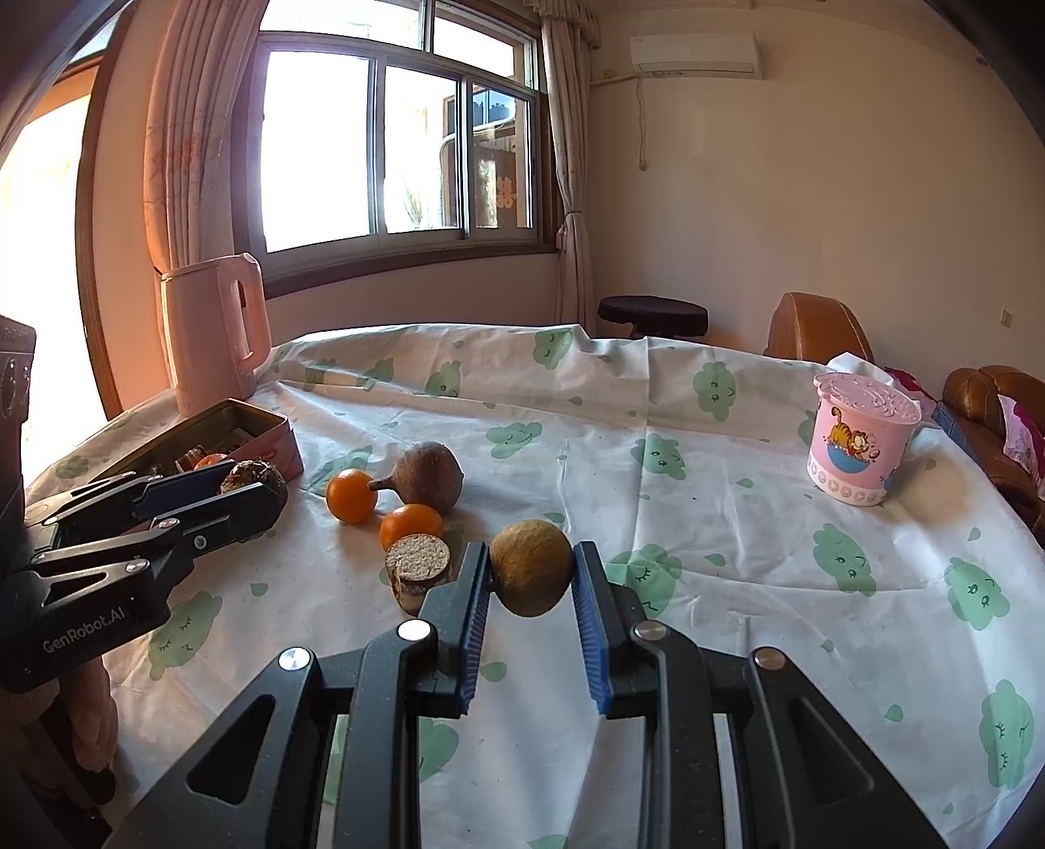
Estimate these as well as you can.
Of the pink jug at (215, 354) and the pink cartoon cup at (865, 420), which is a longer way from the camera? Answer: the pink jug
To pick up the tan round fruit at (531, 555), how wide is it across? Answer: about 2.3cm
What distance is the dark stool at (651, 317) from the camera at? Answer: about 185.3cm
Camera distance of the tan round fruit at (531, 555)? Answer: about 10.6cm
